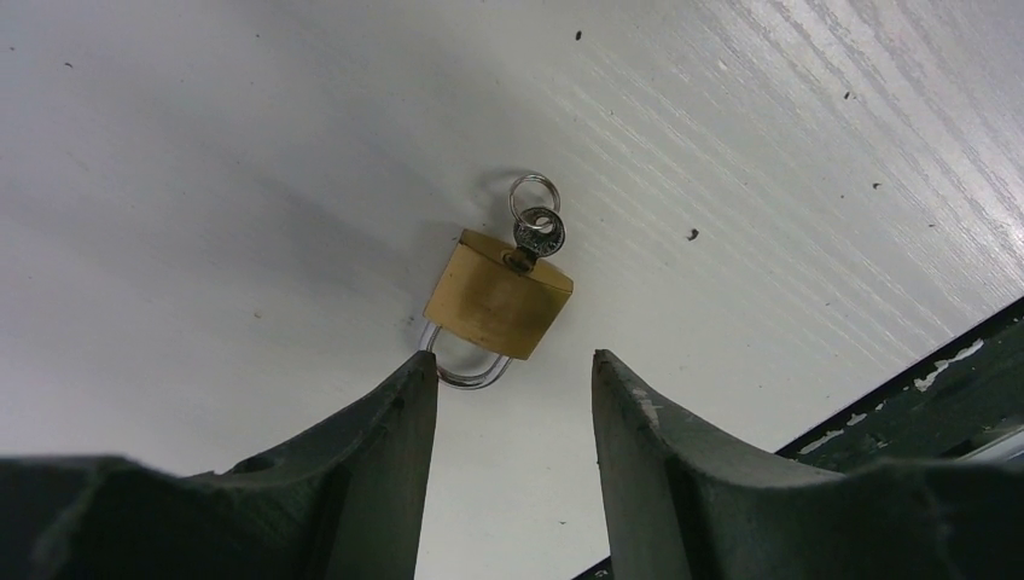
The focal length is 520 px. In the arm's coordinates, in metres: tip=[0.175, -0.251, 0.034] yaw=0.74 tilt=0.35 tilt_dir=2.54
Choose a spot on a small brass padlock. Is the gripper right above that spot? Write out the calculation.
Small brass padlock: at (502, 293)
Where the gripper would land: (516, 333)
Error right in the image ≈ -0.004 m
Error up in the image ≈ 0.015 m
Image right, in the arm's axes = (cos(yaw), sin(yaw)) = (cos(0.74), sin(0.74)) = (0.738, 0.674)
Image up, in the arm's axes = (-sin(yaw), cos(yaw)) = (-0.674, 0.738)
Move = error right × image right + error up × image up = -0.004 × (0.738, 0.674) + 0.015 × (-0.674, 0.738) = (-0.013, 0.008) m
New position = tip + move = (0.175, -0.251) + (-0.013, 0.008) = (0.162, -0.243) m
Distance to move = √((-0.013)² + 0.008²) = 0.015 m
Lined up (within 0.02 m)? 0.015 < 0.02, so yes
